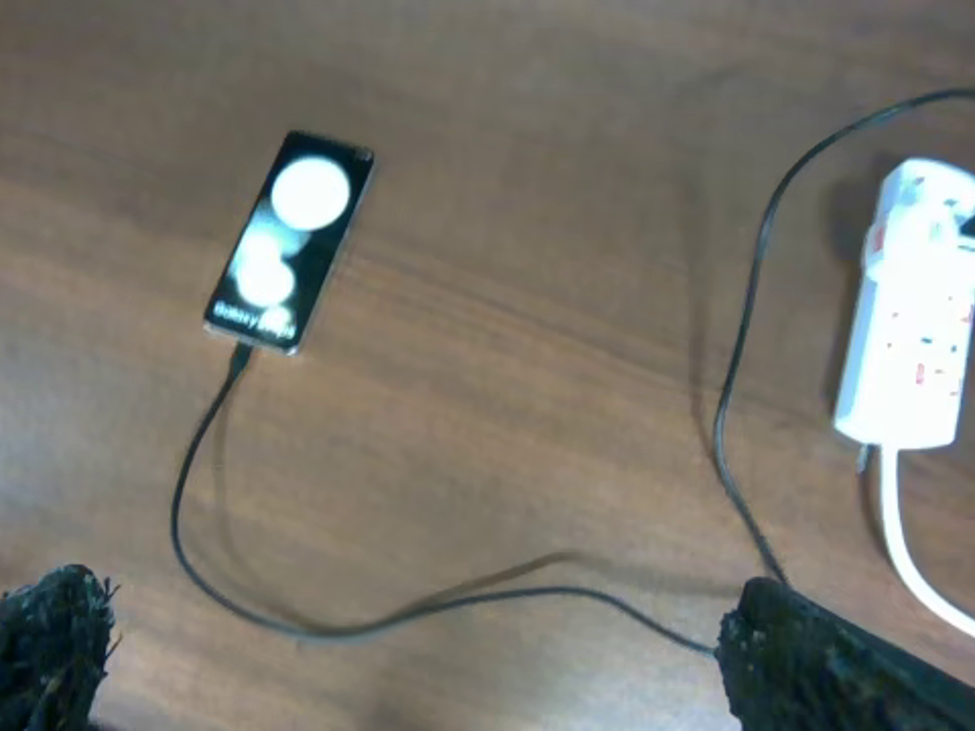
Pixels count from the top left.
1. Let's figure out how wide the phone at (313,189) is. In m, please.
~0.069 metres.
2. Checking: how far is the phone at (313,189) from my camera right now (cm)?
~48.3 centimetres.
